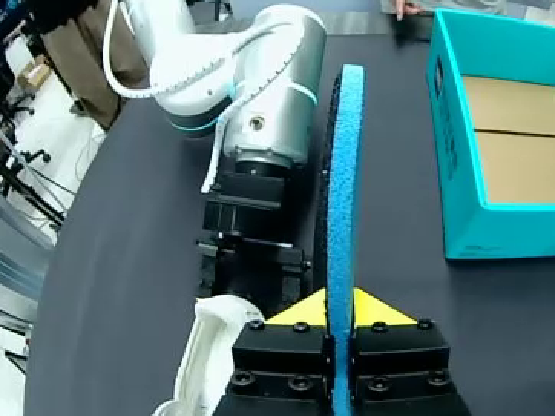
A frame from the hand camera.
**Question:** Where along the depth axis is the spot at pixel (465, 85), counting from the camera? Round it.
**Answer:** around 47 centimetres

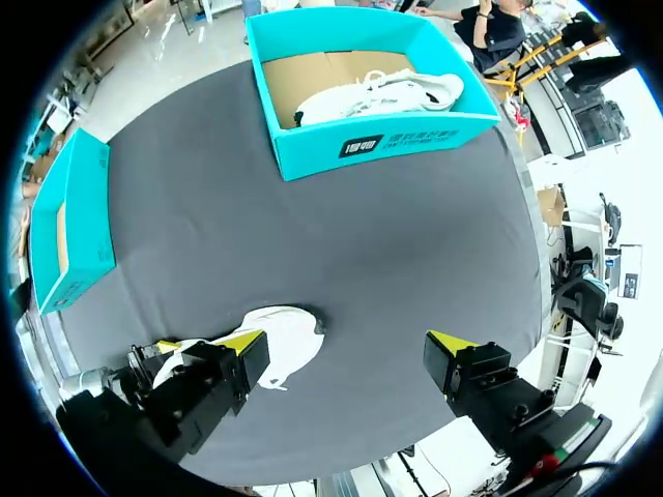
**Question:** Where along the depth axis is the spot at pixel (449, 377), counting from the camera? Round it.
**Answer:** around 7 centimetres

